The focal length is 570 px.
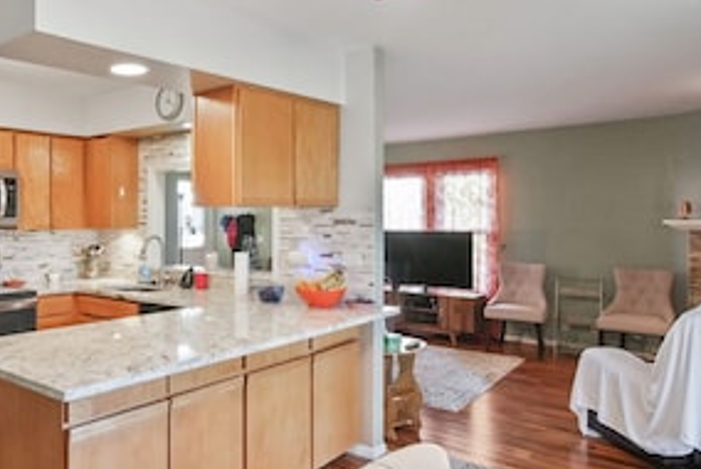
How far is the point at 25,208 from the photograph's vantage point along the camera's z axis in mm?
4070

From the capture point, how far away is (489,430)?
4.28 meters

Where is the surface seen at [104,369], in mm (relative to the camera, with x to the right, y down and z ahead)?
(-869, 472, 1867)

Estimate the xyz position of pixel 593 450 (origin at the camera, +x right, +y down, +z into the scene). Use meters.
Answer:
(1.43, 1.36, 4.04)

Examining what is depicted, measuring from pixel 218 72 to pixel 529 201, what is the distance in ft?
17.1

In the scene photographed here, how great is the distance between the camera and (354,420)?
349 cm

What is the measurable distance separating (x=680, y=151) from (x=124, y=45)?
229 inches

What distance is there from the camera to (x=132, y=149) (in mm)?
4675

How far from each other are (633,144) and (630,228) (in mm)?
867

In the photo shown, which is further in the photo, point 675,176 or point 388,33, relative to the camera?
point 675,176

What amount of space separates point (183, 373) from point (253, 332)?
45 centimetres

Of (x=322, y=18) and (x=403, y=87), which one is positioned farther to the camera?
(x=403, y=87)

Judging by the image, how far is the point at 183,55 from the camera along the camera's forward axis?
8.10ft

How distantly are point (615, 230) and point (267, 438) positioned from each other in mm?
5197

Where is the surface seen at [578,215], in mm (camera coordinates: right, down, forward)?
(2337, -204, 6968)

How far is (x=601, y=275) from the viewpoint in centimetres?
689

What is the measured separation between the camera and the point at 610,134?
6795 millimetres

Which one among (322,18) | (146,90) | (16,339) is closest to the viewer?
(16,339)

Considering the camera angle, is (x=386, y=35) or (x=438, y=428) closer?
(x=386, y=35)

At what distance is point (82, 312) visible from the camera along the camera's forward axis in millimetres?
4152

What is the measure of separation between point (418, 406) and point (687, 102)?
3793 millimetres

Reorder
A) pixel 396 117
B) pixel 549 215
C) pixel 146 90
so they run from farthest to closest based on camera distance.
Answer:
pixel 549 215
pixel 396 117
pixel 146 90

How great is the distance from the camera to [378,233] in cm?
354
